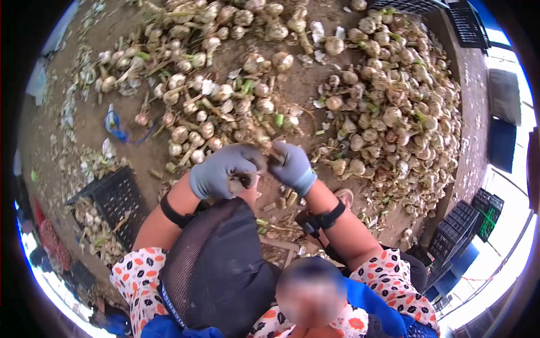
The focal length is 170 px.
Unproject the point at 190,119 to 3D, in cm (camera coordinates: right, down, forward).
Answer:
(-26.8, -15.8, 46.4)

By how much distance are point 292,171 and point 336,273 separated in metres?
0.20

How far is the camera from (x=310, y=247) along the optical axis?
2.351 feet

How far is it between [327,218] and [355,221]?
0.06m

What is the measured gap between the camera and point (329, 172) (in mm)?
584

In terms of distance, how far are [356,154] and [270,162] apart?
378mm

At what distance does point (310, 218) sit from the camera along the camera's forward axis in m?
0.36

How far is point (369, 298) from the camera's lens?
165 mm

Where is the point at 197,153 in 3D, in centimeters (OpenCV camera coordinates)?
(-23.5, -4.9, 46.5)

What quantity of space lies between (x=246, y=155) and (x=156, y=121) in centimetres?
40.8

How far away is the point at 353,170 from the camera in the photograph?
55.6 cm

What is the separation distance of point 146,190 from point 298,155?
0.59 meters

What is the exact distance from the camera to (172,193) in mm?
264

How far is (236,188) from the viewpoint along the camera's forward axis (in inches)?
10.65

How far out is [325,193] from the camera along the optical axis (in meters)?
0.35

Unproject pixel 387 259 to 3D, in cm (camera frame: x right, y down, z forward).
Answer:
(19.4, 15.7, 23.1)

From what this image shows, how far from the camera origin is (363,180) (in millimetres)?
629
